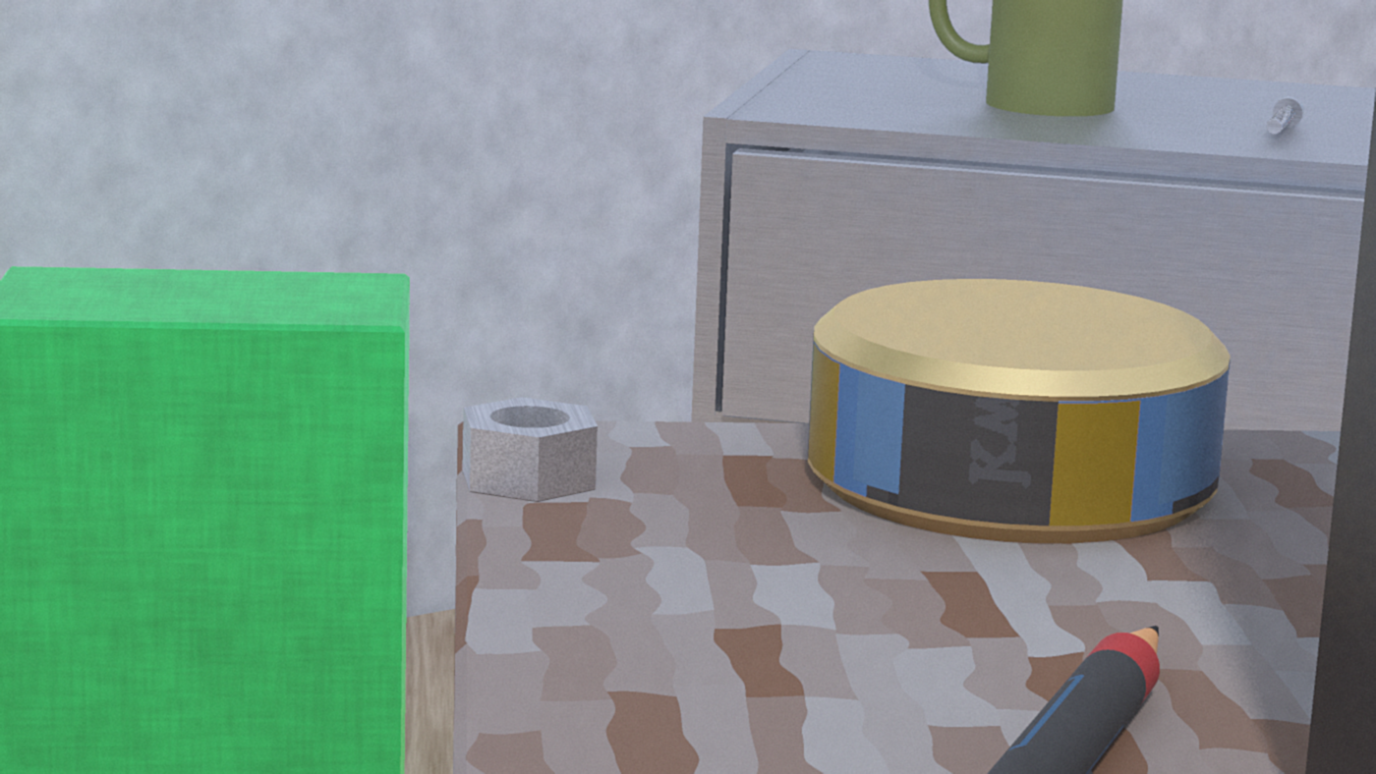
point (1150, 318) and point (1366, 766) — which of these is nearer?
point (1366, 766)

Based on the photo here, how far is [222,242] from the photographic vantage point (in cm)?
267.8

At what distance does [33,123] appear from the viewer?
8.351 feet

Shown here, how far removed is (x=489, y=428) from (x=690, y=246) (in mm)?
2425

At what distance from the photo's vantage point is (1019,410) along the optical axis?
0.533 m

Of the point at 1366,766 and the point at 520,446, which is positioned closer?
the point at 1366,766

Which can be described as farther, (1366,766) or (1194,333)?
(1194,333)

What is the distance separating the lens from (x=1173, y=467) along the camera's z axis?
546 mm

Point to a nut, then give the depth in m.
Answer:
[529, 449], 0.555 m

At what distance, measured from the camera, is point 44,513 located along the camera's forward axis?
2099 millimetres

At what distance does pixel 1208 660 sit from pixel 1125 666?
4.0 cm

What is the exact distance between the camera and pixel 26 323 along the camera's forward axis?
2.061 meters

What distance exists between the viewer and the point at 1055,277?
53.59 inches

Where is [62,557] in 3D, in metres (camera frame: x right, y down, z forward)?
(-0.473, 0.129, 2.110)

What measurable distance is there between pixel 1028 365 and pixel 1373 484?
160mm

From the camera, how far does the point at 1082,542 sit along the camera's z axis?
545 millimetres

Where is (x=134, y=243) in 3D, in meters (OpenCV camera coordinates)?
(-0.522, -0.136, 2.628)

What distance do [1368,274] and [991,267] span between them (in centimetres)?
98.1
